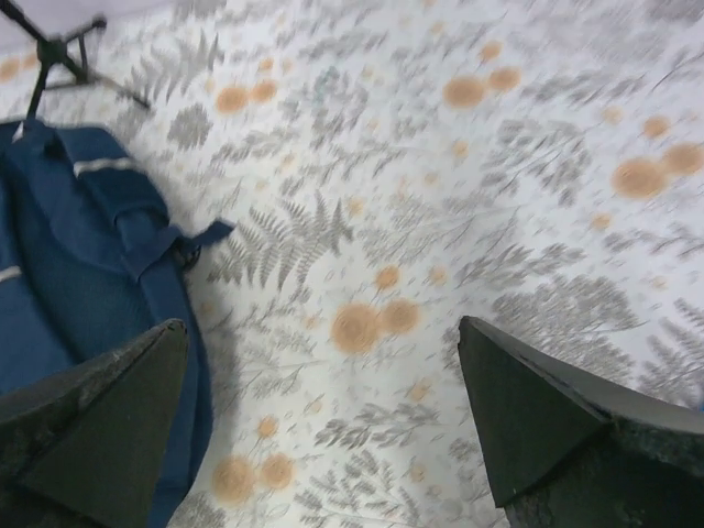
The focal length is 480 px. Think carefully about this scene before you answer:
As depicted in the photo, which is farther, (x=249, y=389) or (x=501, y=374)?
(x=249, y=389)

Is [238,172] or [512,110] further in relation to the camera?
[238,172]

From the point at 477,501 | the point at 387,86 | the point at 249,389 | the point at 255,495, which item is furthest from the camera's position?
the point at 387,86

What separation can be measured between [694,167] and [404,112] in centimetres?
26.3

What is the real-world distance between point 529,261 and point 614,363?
0.341 feet

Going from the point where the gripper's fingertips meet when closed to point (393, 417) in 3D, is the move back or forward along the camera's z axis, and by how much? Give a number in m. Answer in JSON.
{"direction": "forward", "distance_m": 0.253}

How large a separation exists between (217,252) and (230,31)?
11.88 inches

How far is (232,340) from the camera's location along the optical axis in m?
0.45

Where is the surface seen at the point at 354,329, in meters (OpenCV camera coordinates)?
(0.002, 0.060, 0.433)

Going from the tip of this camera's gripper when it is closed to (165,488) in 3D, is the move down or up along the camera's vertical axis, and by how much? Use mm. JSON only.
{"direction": "down", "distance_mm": 142}

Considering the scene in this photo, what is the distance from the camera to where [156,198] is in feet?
1.46

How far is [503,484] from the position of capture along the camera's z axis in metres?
0.11

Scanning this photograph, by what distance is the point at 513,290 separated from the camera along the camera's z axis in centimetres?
41.8

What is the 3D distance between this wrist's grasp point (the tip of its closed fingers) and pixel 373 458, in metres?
0.28

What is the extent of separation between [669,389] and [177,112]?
1.856ft

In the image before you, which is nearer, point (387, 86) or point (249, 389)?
point (249, 389)

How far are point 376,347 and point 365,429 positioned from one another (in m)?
0.07

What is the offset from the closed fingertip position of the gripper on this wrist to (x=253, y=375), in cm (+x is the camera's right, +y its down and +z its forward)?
(-8.2, 8.4, 28.9)

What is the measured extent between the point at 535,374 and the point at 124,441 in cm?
8.8

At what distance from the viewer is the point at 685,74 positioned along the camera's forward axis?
0.45 meters

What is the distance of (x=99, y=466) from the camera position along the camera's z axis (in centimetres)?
8.9

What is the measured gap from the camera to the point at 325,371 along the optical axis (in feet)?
1.40

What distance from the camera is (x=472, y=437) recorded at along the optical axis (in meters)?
0.39

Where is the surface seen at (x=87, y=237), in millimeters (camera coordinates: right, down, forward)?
(-232, -24, 402)

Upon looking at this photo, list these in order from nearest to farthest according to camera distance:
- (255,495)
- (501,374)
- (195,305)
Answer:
1. (501,374)
2. (255,495)
3. (195,305)

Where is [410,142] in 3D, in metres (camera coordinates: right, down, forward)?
(0.058, -0.123, 0.487)

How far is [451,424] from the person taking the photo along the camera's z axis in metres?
0.39
